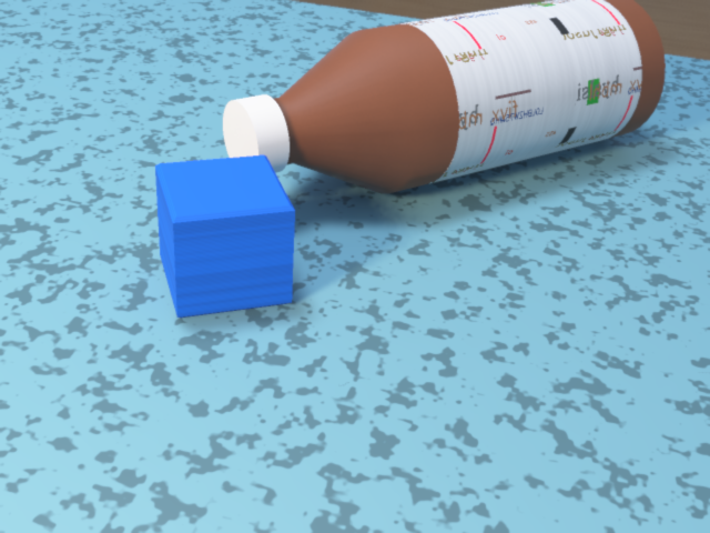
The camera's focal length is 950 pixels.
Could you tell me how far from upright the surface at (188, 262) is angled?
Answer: 0°
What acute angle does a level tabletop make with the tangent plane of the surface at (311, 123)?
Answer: 63°
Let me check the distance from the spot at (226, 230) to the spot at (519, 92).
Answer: 146 mm
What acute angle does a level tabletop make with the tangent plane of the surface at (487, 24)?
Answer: 10°
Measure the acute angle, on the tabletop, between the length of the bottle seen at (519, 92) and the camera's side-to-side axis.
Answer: 32°
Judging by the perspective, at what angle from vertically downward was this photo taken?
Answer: 57°
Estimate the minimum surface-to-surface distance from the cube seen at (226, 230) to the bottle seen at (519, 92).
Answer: 9 mm
